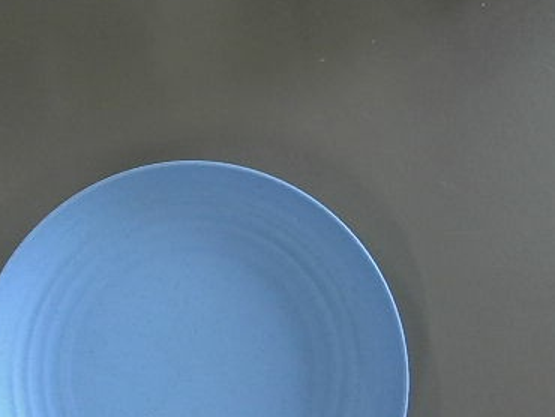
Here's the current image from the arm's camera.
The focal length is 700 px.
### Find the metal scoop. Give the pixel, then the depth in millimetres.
metal scoop not found

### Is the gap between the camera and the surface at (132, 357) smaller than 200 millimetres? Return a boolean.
false

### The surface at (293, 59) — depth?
402 millimetres

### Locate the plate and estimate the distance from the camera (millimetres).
(191, 359), 383 millimetres

